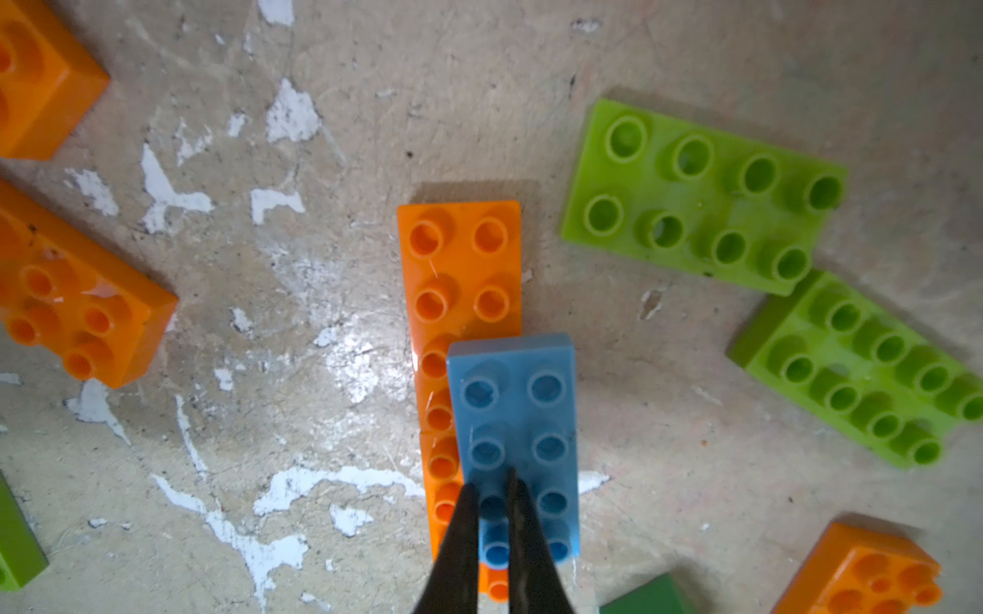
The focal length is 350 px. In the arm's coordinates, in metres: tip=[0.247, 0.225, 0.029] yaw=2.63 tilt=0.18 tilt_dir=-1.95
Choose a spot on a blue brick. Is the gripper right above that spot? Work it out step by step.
Blue brick: pixel (512, 415)
Going straight down, the gripper lands at: (491, 503)
Error right in the image ≈ 0.005 m
Error up in the image ≈ 0.026 m
Image right, in the arm's axes = (cos(yaw), sin(yaw)) = (cos(2.63), sin(2.63)) = (-0.872, 0.490)
Image up, in the arm's axes = (-sin(yaw), cos(yaw)) = (-0.490, -0.872)
Move = error right × image right + error up × image up = 0.005 × (-0.872, 0.490) + 0.026 × (-0.490, -0.872) = (-0.017, -0.020) m
Goal = tip + move = (0.247, 0.225) + (-0.017, -0.020) = (0.230, 0.205) m
Distance to move = √((-0.017)² + (-0.020)²) = 0.026 m
Lined up (within 0.02 m)? 0.026 ≥ 0.02, so no
